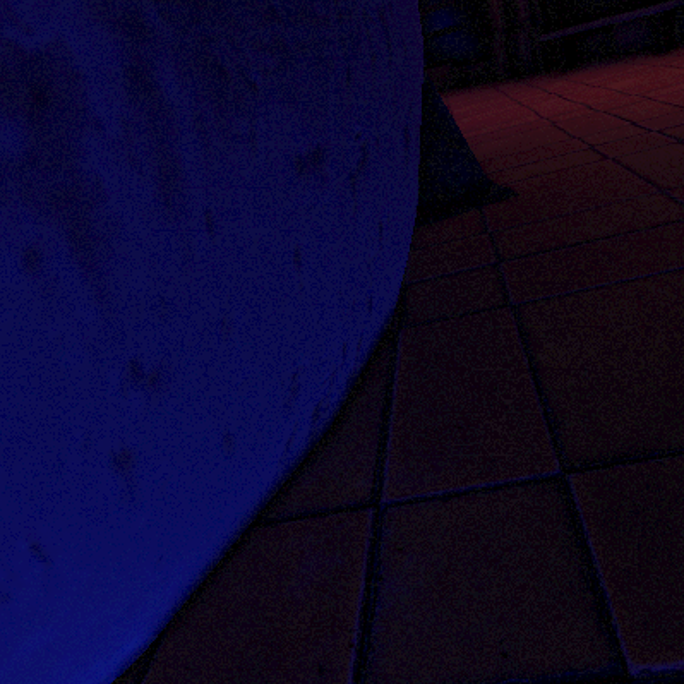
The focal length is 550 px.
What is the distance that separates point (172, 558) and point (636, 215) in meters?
2.30

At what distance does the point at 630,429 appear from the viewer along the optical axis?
4.22 feet

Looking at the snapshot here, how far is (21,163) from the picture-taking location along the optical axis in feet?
2.21

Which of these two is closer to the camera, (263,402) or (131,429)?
(131,429)

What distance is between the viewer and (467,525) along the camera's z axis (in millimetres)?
1223

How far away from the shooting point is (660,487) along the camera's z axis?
3.68 ft

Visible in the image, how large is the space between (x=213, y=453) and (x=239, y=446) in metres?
0.08

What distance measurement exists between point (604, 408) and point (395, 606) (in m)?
0.70

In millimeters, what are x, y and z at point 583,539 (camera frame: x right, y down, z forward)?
(481, 382, 1091)

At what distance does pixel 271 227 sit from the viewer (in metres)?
1.11

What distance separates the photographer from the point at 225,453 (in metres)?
1.20

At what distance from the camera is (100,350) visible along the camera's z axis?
0.86m

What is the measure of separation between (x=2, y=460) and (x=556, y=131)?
15.7 ft

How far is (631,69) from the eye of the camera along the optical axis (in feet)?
21.3

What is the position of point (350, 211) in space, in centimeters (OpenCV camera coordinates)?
(3, -34, 139)

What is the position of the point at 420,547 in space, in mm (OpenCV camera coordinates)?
(175, 428, 1217)

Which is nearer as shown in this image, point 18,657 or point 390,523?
point 18,657

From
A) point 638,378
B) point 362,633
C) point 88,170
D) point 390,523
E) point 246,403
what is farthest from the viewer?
point 638,378

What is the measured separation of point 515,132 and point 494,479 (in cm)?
452

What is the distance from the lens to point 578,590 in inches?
39.8

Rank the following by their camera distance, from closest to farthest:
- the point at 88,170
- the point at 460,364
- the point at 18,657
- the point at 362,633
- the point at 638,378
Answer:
the point at 88,170 < the point at 18,657 < the point at 362,633 < the point at 638,378 < the point at 460,364

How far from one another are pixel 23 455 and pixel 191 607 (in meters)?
0.65

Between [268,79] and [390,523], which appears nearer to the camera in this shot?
[268,79]
